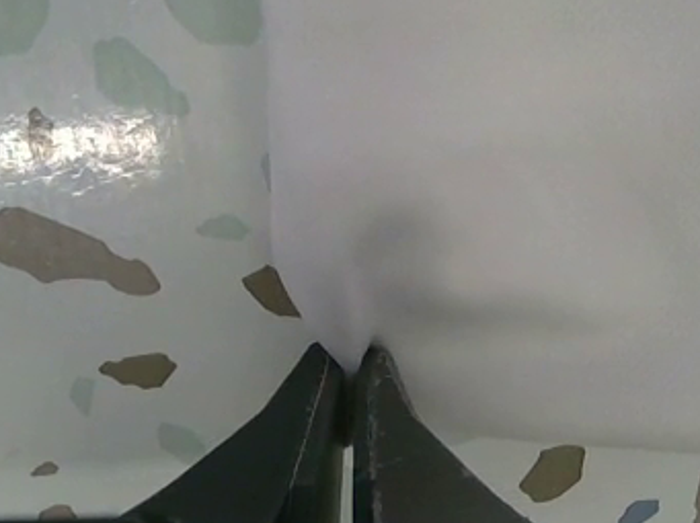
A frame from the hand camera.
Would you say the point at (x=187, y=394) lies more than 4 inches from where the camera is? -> yes
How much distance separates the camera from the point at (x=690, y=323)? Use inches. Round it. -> 6 inches
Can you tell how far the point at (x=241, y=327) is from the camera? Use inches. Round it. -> 6 inches
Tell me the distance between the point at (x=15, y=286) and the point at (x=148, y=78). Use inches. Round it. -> 2 inches
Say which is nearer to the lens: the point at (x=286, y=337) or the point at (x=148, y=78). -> the point at (x=148, y=78)
